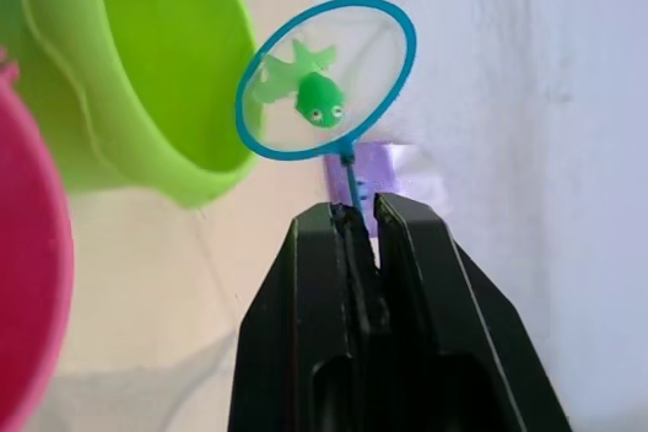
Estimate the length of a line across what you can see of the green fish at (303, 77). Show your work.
Actual span ≈ 3.2 cm
Opposite edges: (263, 63), (343, 92)
Apparent span = √((343 - 263)² + (92 - 63)²) = 85 px
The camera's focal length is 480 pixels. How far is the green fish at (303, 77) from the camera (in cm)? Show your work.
Distance = focal length × actual span / apparent span = 480 × 3.2 / 85 = 18.1 cm
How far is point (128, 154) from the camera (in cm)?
16.7
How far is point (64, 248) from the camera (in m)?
0.12
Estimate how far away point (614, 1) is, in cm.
50.8
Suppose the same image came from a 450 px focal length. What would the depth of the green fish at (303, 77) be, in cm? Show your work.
Distance = focal length × actual span / apparent span = 450 × 3.2 / 85 = 16.9 cm
